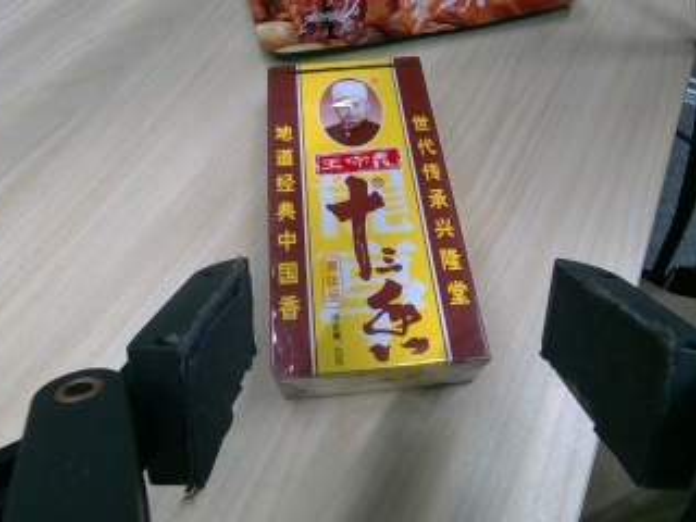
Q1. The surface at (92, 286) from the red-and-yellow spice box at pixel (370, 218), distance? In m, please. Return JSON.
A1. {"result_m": 0.098}

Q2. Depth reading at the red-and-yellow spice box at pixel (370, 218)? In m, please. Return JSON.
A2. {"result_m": 0.144}

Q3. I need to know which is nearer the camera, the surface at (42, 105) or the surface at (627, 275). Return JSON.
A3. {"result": "surface at (627, 275)"}

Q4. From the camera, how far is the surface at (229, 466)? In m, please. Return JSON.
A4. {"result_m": 0.135}

